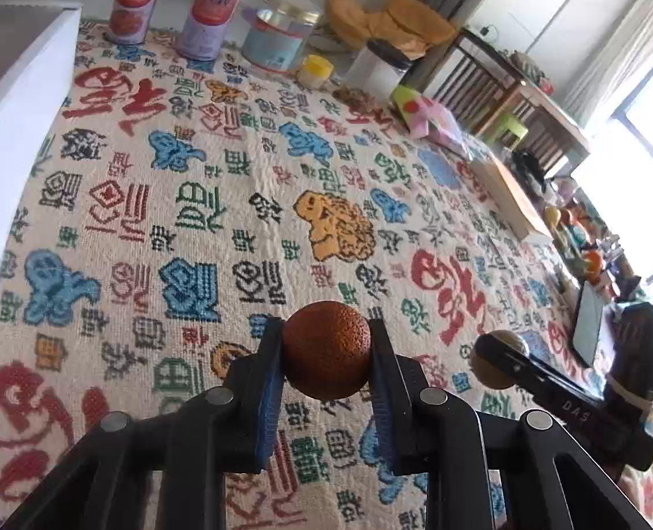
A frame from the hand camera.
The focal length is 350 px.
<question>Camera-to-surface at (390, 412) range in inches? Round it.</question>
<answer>3 inches.</answer>
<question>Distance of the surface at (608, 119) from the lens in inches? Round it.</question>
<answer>92 inches.</answer>
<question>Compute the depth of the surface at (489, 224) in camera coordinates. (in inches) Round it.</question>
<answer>22 inches.</answer>
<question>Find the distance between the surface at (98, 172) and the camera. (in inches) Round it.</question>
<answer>10 inches.</answer>
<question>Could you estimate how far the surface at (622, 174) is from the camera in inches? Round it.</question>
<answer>91 inches.</answer>
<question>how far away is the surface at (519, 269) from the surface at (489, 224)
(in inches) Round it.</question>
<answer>4 inches.</answer>
